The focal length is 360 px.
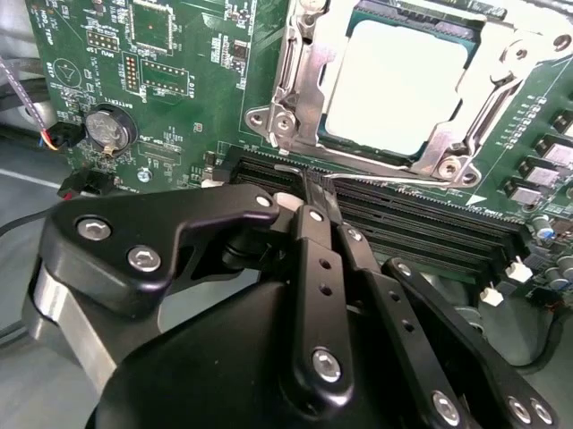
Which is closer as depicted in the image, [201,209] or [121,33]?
[201,209]

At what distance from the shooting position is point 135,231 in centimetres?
7.7

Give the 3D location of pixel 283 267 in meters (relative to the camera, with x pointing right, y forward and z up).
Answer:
(-0.001, 0.101, -0.016)

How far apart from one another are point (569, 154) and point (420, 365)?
10.9 cm

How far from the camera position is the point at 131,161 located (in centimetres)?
17.8

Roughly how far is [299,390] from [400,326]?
0.112 ft

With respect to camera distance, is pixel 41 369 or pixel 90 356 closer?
pixel 90 356

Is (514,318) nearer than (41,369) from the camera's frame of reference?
No

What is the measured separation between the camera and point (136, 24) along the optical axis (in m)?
0.13

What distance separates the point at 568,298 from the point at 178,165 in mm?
215

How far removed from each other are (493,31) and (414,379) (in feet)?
0.35

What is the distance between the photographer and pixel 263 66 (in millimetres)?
135

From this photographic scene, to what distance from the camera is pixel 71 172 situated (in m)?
0.19

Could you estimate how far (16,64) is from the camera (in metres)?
0.17

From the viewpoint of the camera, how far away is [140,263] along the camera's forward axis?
7.0 centimetres

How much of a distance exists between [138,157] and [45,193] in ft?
0.18

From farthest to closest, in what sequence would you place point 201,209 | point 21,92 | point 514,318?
1. point 514,318
2. point 21,92
3. point 201,209

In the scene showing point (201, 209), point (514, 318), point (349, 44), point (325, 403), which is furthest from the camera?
point (514, 318)

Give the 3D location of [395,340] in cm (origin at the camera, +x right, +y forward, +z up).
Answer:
(2.4, 7.9, -2.9)

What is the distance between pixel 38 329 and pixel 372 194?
0.13 metres

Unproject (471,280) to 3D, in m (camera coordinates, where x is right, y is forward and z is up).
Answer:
(0.099, 0.187, -0.036)

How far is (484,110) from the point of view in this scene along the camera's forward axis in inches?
4.97

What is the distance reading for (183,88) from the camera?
0.15 meters
